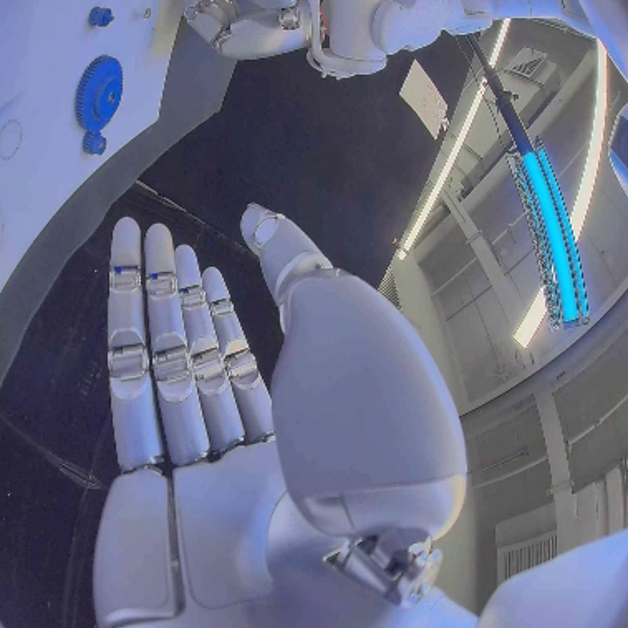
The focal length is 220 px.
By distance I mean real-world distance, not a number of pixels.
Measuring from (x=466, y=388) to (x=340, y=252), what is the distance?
210.7 centimetres

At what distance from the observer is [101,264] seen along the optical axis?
1.760 feet

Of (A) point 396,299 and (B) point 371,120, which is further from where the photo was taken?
(A) point 396,299

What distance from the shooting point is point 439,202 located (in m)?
2.580

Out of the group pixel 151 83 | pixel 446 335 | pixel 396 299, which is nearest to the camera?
pixel 151 83

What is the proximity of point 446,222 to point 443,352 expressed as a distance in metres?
1.403

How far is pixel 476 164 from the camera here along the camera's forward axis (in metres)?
2.507

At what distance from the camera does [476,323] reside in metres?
2.289

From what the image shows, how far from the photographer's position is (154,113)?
23.1cm

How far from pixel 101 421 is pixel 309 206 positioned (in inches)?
40.31

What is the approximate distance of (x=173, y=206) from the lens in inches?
30.75

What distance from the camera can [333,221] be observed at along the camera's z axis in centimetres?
101.7

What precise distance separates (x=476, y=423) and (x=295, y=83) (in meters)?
2.210

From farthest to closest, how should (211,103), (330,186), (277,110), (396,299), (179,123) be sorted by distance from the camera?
1. (396,299)
2. (330,186)
3. (277,110)
4. (211,103)
5. (179,123)

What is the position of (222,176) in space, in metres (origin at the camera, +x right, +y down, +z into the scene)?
(-0.370, -0.459, 0.809)

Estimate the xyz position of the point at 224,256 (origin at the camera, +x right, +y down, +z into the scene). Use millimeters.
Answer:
(-367, -193, 864)

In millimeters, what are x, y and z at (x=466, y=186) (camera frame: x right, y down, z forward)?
(2183, -1404, 2583)

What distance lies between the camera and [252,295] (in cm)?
88.1

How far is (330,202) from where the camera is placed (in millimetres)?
982

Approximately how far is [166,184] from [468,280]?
120.44 inches

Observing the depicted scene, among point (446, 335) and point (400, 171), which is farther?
point (446, 335)

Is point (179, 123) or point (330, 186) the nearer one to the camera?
point (179, 123)

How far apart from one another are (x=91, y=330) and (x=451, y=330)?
3.134 metres
